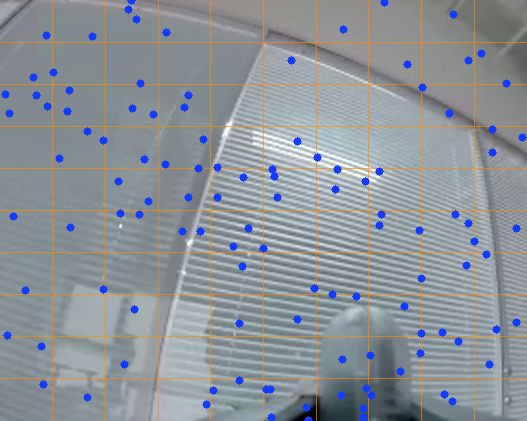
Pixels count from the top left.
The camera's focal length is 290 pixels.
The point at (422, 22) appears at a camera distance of 54.9 in.
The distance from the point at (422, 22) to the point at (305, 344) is 70.1 in.
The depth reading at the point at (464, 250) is 32.8 in.
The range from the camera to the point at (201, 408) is 21.9 in.
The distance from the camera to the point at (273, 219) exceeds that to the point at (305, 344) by 5.0 in.
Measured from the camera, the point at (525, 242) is 35.6 in away.
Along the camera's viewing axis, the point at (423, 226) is 33.2 in out.
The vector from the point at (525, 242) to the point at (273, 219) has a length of 42.5 in.
